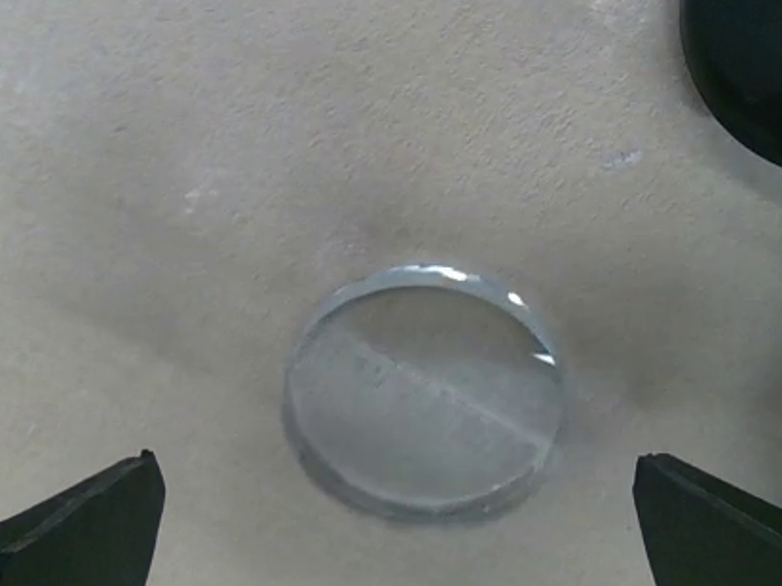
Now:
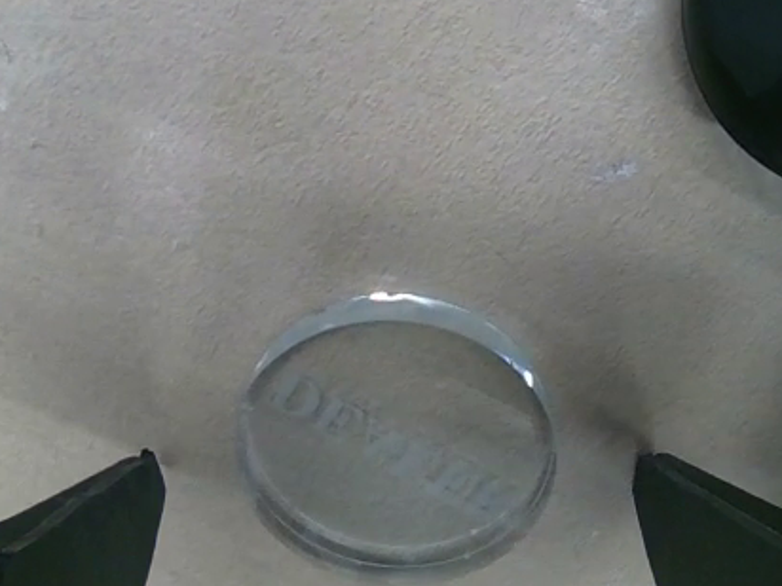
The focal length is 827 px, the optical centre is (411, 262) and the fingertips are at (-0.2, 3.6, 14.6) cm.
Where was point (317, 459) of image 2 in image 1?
[355, 415]
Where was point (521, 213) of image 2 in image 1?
[540, 195]
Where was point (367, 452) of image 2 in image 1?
[400, 409]
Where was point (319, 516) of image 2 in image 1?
[355, 469]
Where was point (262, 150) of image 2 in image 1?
[315, 136]
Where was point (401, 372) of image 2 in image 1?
[432, 335]
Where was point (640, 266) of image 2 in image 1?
[646, 244]
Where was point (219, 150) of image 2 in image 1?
[277, 135]
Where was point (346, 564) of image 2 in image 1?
[377, 515]
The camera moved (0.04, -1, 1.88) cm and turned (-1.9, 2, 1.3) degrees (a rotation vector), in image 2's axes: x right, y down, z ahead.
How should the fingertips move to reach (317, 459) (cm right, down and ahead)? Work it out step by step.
Match in image 1: (355, 415)
Lens distortion: small
Without the rotation = (355, 415) rotated by (1.9, -2, -1.3) degrees = (329, 389)
Parallax in y = 389 − 459 = -70 px
Pixels from centre = 389 − 262 = 127 px
Depth = (focal length × move down − pixels from centre × move ahead) ÷ parallax = (827 × (-1) − 127 × 1.88) ÷ (-70) = (-827 − 238.76) ÷ (-70) = -1065.76 ÷ (-70) = 15.2 cm
Right of the camera = (x − centre x) × depth ÷ focal length = (317 − 411) × 15.2 ÷ 827 = -1.7 cm
Down from the camera = (y − centre y) × depth ÷ focal length = (459 − 262) × 15.2 ÷ 827 = 3.6 cm
From the fingertips = (right, down, depth) − fingertips = (-1.7, 3.6, 15.2) − (-0.2, 3.6, 14.6) = (-1.5, 0.0, 0.6) cm
Between the fingers? yes
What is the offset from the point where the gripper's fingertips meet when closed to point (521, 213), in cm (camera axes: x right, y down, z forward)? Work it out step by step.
Match in image 1: (540, 195)
Lens distortion: small
Without the rotation = (540, 195) rotated by (1.9, -2, -1.3) degrees = (509, 165)
Parallax in y = 165 − 213 = -48 px
Pixels from centre = 165 − 262 = -97 px
Depth = (focal length × move down − pixels from centre × move ahead) ÷ parallax = (827 × (-1) − (-97) × 1.88) ÷ (-48) = (-827 − (-182.36)) ÷ (-48) = -644.64 ÷ (-48) = 13.4 cm
Right of the camera = (x − centre x) × depth ÷ focal length = (521 − 411) × 13.4 ÷ 827 = 1.8 cm
Down from the camera = (y − centre y) × depth ÷ focal length = (213 − 262) × 13.4 ÷ 827 = -0.8 cm
From the fingertips = (right, down, depth) − fingertips = (1.8, -0.8, 13.4) − (-0.2, 3.6, 14.6) = (2.0, -4.4, -1.2) cm
Between the fingers? no
